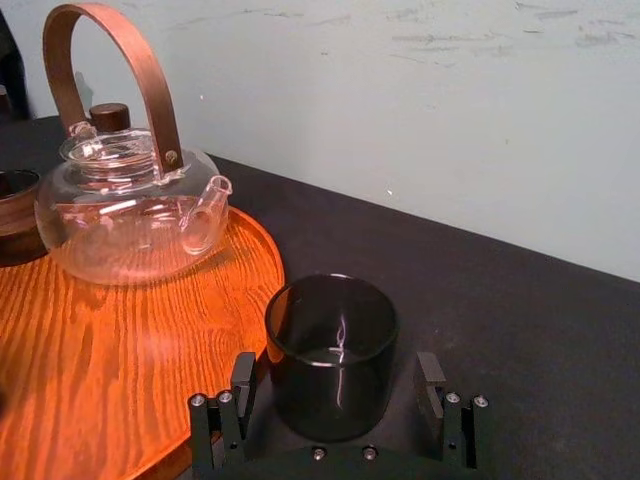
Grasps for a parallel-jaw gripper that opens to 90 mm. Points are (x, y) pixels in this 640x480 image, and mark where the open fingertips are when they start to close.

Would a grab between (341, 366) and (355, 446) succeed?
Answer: Yes

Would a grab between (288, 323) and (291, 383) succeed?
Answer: No

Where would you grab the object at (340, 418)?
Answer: [[253, 410], [418, 386]]

